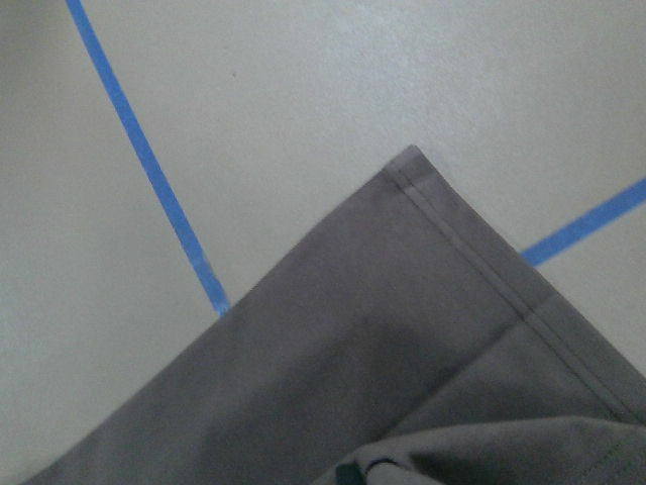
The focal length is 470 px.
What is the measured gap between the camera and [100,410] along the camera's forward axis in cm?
26.0

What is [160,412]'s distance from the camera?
252mm

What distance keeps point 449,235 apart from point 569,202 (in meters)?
0.061

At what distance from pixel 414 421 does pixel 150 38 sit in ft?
0.942

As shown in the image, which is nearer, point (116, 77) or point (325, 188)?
point (325, 188)

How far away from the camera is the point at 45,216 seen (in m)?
0.298

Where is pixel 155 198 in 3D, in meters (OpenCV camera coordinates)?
(-0.103, -0.026, 0.285)

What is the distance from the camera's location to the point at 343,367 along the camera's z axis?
0.234 m

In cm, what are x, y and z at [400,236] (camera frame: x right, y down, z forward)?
(4.0, -0.2, 24.3)

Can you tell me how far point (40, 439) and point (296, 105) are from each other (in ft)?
0.791

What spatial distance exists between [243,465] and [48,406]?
0.123 meters

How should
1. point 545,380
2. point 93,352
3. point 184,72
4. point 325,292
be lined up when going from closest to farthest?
1. point 545,380
2. point 325,292
3. point 93,352
4. point 184,72

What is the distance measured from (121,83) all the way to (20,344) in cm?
17.6

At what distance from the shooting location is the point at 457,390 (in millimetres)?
220

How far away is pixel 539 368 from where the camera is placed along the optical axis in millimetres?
216

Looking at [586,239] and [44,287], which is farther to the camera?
[44,287]

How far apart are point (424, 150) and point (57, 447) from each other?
262 millimetres

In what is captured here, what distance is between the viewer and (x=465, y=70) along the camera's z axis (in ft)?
0.862

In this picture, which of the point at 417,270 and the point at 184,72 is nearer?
the point at 417,270

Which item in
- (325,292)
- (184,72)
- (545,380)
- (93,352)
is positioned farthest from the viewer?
(184,72)

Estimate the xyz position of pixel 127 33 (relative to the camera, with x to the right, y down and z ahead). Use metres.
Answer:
(-0.134, -0.141, 0.317)

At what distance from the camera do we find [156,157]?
0.291 meters

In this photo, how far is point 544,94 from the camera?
0.250m
